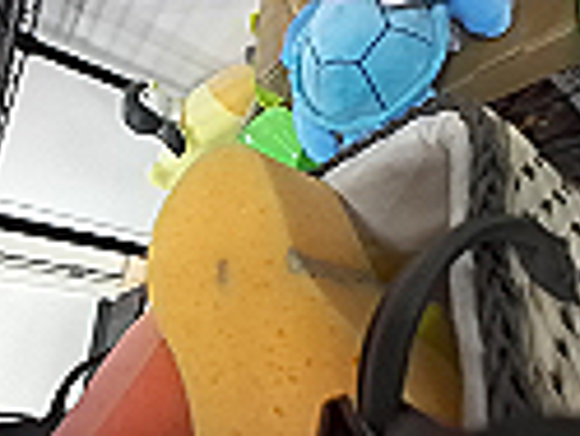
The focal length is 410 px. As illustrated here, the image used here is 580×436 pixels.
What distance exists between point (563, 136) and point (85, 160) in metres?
1.228

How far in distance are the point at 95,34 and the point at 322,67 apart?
1.971ft

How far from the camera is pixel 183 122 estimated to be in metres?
0.783

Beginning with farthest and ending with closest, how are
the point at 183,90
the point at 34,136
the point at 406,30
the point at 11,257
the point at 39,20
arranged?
1. the point at 11,257
2. the point at 34,136
3. the point at 183,90
4. the point at 39,20
5. the point at 406,30

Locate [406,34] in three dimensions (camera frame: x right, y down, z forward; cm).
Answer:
(10.3, -16.2, 35.9)

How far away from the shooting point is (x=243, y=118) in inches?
30.17

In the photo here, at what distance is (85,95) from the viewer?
98.2cm

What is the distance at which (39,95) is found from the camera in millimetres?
968

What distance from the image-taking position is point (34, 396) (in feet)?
8.793

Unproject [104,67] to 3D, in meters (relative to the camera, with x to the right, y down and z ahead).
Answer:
(-0.386, -0.314, 0.845)

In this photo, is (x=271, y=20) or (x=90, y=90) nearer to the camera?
(x=271, y=20)

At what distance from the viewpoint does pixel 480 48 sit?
390 mm

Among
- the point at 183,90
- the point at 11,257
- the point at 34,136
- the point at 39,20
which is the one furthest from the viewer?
the point at 11,257

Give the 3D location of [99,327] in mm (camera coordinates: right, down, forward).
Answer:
(-1424, 818, 3024)

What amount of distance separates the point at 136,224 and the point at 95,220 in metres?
0.159

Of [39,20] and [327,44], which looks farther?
[39,20]

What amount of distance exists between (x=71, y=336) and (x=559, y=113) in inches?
125.72

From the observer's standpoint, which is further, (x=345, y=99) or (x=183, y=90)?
(x=183, y=90)

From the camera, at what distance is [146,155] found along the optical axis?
122.9 cm

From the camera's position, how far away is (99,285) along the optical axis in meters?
2.972

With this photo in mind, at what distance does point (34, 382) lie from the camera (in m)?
2.692

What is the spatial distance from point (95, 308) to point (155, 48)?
2.702 m

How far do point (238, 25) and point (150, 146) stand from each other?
1.807ft
